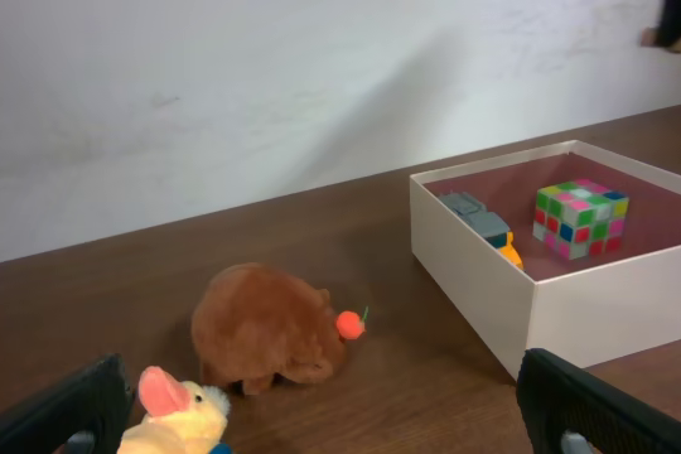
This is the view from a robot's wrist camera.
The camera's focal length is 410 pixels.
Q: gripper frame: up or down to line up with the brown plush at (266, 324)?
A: Go down.
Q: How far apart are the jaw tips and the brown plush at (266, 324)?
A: My estimate: 195 mm.
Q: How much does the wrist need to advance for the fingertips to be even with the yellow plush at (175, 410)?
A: Looks like 102 mm.
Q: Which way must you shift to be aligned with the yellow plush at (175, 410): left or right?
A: Confirmed: left.
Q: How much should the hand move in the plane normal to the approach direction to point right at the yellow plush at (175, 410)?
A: Go 92 mm left and 136 mm down.
